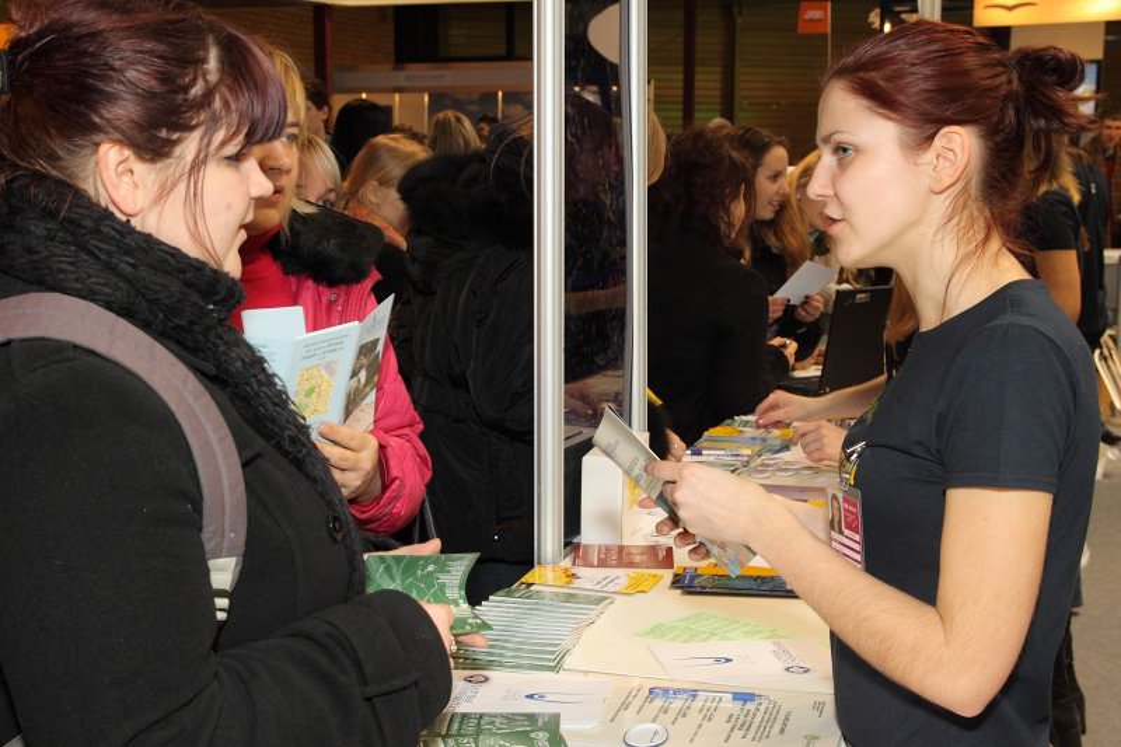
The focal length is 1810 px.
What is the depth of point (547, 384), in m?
1.996
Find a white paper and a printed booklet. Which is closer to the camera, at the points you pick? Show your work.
White paper: pixel (681, 618), depth ≈ 186.3 cm
Printed booklet: pixel (652, 487), depth ≈ 158.5 cm
Compare the depths: 158.5 < 186.3
Answer: printed booklet
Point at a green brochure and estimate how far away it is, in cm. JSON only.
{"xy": [429, 582], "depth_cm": 154.6}
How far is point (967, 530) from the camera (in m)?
1.337
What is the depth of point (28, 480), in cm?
114.6
